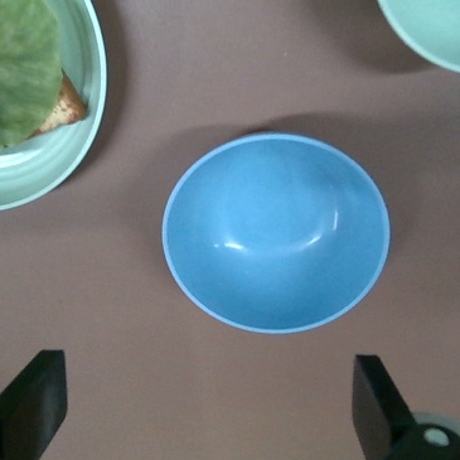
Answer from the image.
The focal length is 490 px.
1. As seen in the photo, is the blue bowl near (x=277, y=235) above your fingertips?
yes
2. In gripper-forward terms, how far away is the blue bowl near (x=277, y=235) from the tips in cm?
approximately 18.2 centimetres
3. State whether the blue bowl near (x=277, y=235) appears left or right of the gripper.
right
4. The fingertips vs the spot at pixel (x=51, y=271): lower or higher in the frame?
lower
